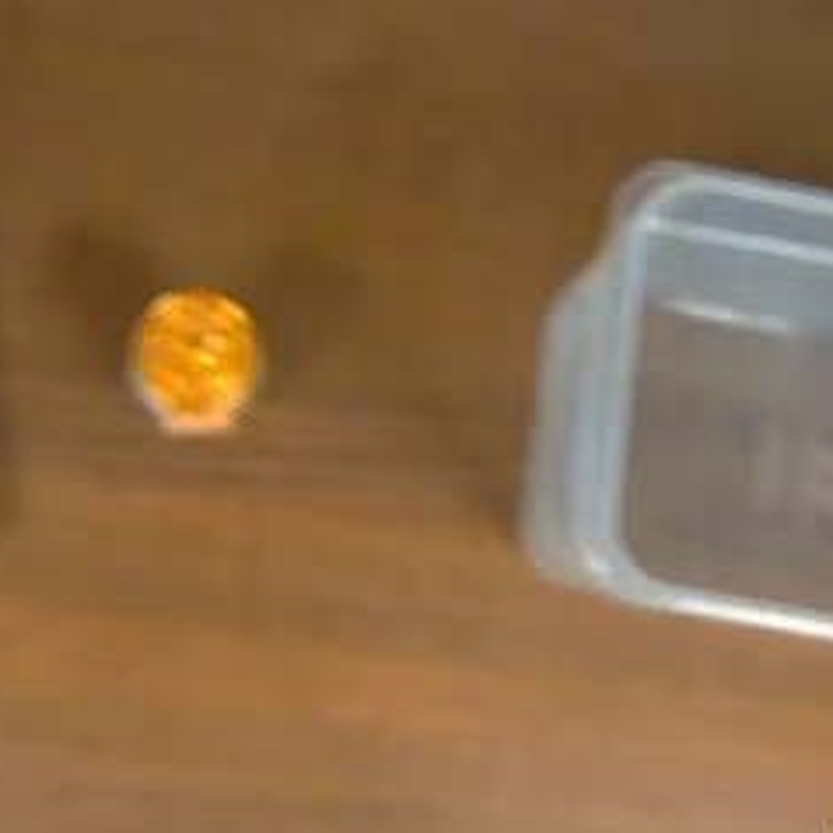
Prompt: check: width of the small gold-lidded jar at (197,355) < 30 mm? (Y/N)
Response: N

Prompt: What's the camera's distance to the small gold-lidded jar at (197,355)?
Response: 360 mm

